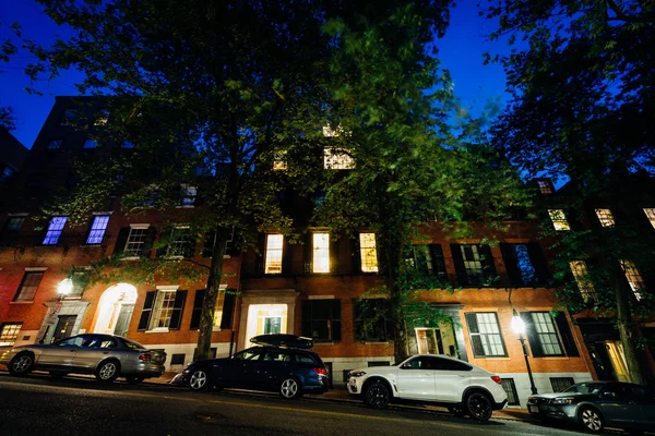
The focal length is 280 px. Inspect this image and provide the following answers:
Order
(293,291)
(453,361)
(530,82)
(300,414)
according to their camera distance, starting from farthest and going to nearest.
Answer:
(293,291) → (530,82) → (453,361) → (300,414)

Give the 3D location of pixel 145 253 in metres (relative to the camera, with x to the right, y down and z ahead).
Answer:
(-10.70, 2.09, 16.66)

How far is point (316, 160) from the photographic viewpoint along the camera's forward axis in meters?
14.6

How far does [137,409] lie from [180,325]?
10580mm

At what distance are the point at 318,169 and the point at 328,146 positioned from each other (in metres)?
1.63

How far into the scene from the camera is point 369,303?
49.0 ft

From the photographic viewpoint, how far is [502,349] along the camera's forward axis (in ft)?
46.8

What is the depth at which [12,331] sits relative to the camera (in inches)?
620

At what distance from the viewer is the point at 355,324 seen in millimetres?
14680

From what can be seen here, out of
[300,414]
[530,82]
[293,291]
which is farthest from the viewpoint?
[293,291]

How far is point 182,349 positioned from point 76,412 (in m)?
10.4

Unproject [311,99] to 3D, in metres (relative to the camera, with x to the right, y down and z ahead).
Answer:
(-0.67, -5.05, 12.06)

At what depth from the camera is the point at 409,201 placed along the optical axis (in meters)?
11.6

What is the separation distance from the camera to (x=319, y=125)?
35.4 feet

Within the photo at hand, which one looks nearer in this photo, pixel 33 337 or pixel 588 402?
pixel 588 402

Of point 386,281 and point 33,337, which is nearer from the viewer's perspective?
point 386,281

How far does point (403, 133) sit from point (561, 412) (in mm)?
10108

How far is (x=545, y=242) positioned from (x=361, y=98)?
15.9m

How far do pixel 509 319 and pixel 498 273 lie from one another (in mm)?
2480

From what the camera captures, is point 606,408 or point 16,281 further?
point 16,281

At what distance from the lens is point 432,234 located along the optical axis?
16719 mm

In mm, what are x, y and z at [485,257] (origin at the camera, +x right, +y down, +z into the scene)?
(8990, 2271, 16125)

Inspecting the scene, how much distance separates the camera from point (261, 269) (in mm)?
15773
